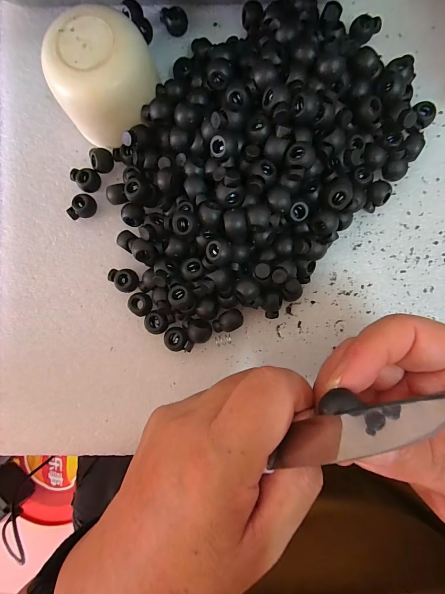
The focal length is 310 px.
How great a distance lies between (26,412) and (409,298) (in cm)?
27.1

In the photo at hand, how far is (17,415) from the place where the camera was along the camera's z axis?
218mm

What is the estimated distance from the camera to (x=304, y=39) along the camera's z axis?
0.191 m

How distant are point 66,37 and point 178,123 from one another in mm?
74

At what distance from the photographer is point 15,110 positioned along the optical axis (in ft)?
0.762

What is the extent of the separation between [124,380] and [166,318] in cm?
5.3

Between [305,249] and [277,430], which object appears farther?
[305,249]

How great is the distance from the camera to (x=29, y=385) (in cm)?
21.7

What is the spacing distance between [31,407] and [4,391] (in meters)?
0.023

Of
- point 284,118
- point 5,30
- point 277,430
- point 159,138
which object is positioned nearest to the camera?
point 277,430

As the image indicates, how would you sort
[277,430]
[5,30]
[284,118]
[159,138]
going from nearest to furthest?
[277,430] < [284,118] < [159,138] < [5,30]

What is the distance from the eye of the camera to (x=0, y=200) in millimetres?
228

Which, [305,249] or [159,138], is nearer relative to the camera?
[305,249]

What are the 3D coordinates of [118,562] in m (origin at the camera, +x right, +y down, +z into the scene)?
(-0.043, 0.110, 0.126)

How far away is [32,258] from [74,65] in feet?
0.404

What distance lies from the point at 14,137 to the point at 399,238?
0.281 metres

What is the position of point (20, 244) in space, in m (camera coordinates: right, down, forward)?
(-0.144, -0.038, 0.224)

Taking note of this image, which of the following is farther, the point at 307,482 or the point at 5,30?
the point at 5,30

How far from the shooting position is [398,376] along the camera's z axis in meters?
0.139

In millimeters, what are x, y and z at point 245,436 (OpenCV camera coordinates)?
(8, 51, 112)

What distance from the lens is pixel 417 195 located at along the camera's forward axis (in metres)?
0.208

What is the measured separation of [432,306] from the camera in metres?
0.200

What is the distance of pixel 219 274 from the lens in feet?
0.614
